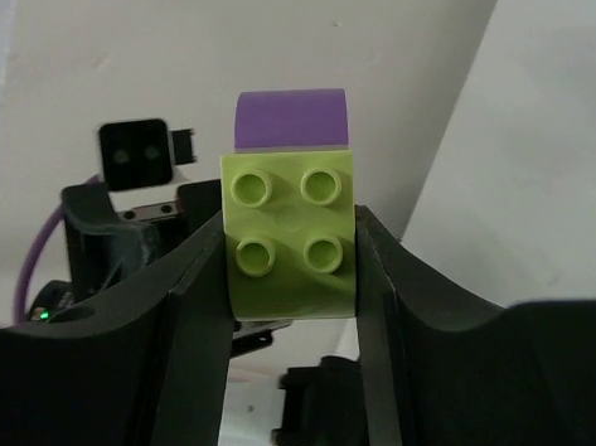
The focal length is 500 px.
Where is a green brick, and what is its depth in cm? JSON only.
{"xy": [289, 200], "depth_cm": 12.3}
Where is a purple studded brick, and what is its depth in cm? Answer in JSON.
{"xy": [275, 119], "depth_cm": 13.9}
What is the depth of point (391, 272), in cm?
9.0
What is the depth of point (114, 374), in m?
0.054
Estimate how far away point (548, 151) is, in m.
0.419
